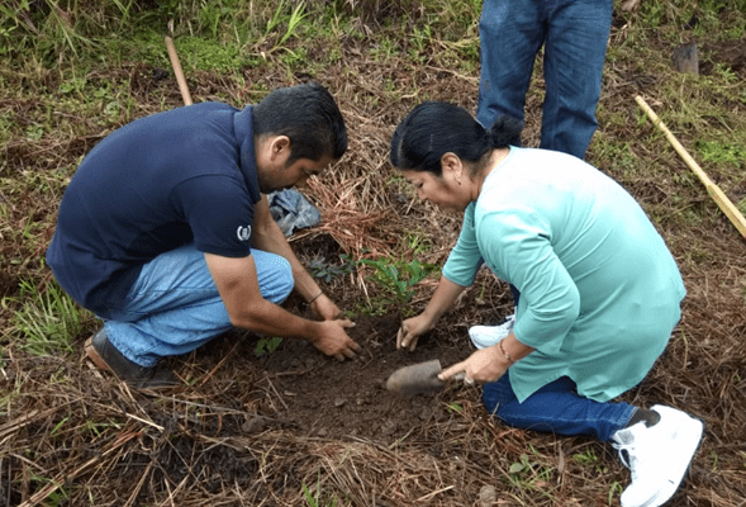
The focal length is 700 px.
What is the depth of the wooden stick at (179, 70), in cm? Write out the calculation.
Edges: (166, 35), (189, 105)
Real span ≈ 41.8 cm
Apparent span = √((189 - 166)² + (105 - 35)²) = 74 px
Distance = focal length × real span / apparent span = 700 × 41.8 / 74 = 395.4 cm
